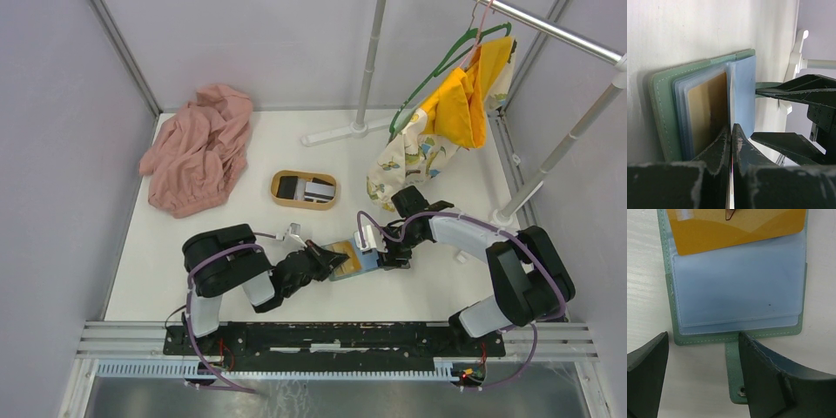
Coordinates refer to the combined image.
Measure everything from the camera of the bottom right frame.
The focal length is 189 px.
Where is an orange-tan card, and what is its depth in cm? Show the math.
Position in the image: (730, 231)
Opposite edges: (672, 232), (799, 232)
Apparent size = 799 - 672 = 127 px
Physical size ≈ 8.2 cm
Distance from the camera = focal length · physical size / apparent size = 189 · 8.2 / 127 = 12.2 cm
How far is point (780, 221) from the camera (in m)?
0.118
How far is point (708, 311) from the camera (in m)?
0.139
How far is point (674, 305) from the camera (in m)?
0.140
